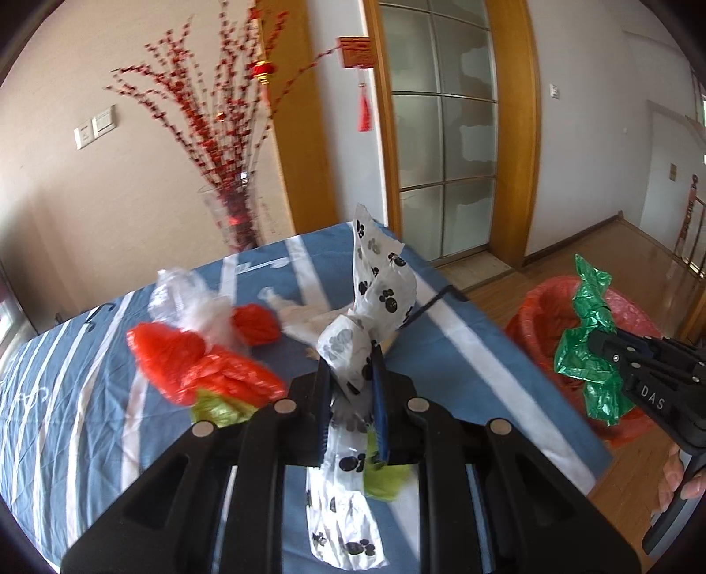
Seen from the camera, the bed located at [463, 348] lies further off than the paw-print bag located at [382, 282] by about one hundred forty-three millimetres.
In this image, the depth of pixel [485, 152] is roughly one thousand three hundred fifty-three millimetres.
Out of pixel [563, 169] and pixel [575, 235], closest to the camera is pixel [563, 169].
